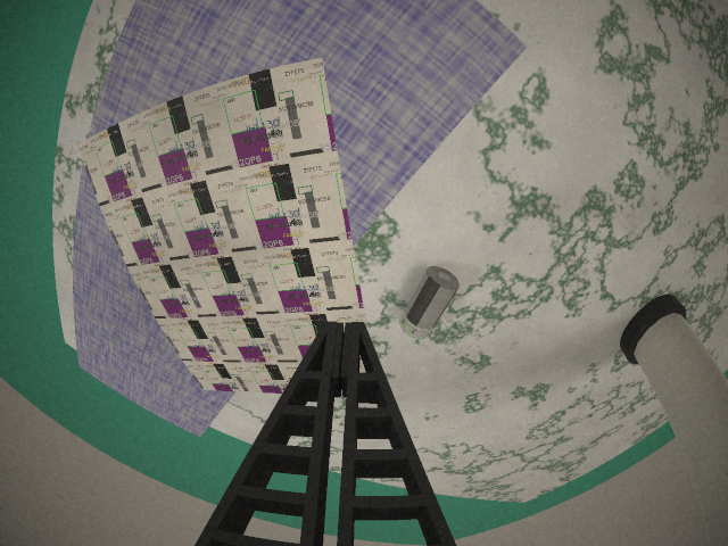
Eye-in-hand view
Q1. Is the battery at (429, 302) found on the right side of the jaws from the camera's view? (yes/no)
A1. yes

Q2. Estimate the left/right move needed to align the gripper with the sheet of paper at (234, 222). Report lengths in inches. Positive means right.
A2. -3

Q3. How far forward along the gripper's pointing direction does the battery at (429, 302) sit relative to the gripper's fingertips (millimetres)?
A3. 80

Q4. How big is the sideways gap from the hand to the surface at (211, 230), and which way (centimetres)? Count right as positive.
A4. -11

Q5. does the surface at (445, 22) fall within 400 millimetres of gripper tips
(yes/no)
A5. yes

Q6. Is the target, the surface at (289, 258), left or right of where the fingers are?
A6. left

